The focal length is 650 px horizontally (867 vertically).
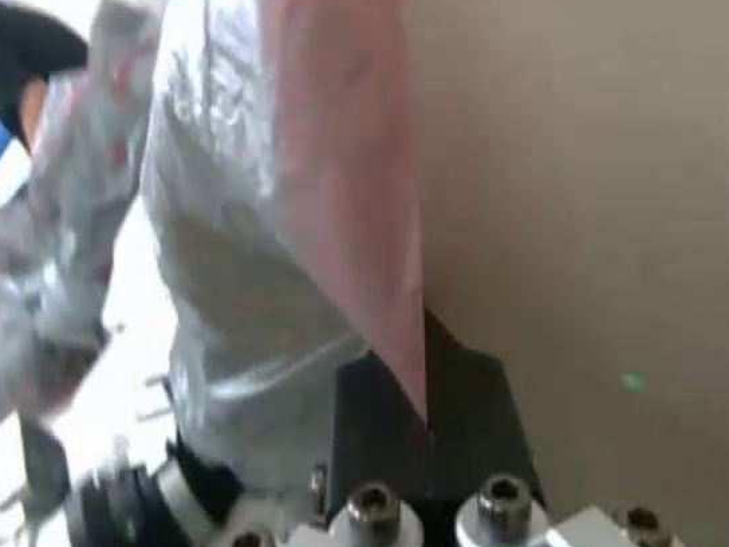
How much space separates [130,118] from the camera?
992mm

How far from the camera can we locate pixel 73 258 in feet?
3.000

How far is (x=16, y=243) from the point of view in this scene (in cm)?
101.5

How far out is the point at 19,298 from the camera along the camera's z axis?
918 millimetres

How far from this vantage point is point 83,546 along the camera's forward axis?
1.102ft
